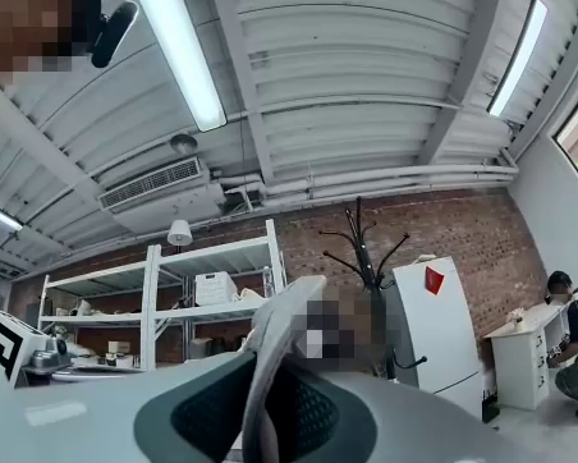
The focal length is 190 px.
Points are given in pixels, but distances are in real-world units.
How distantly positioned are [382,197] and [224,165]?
1.847m

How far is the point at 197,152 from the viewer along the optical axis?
1.731 meters

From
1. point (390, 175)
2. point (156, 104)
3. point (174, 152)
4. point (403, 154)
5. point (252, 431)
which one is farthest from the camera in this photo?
point (403, 154)

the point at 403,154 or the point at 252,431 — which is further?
the point at 403,154

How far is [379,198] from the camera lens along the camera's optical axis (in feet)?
7.396

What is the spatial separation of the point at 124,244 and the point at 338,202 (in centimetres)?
291.8

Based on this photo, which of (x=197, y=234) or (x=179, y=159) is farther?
(x=197, y=234)

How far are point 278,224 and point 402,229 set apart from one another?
1.376 meters

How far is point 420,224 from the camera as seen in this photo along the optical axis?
6.726 feet

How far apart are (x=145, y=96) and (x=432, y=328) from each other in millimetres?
2611

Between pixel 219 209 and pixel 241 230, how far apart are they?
0.348 metres

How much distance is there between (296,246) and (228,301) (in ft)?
3.217

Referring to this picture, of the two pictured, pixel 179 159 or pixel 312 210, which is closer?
pixel 179 159

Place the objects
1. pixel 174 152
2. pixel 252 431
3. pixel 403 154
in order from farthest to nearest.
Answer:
pixel 403 154
pixel 174 152
pixel 252 431

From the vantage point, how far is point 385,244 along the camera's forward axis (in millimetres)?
1956

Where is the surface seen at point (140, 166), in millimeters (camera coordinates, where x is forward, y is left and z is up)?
(1654, 1528, 732)

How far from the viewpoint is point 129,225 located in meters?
1.871

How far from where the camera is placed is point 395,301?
1203 mm

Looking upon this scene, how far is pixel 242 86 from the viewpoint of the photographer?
115.0 cm

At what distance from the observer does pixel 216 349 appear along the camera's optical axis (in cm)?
124.7

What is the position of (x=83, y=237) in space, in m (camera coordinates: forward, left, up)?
(2.232, 3.466, 0.027)

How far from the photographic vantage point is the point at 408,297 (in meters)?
1.123

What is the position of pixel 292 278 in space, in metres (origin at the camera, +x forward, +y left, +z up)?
(1.847, -0.037, -0.453)
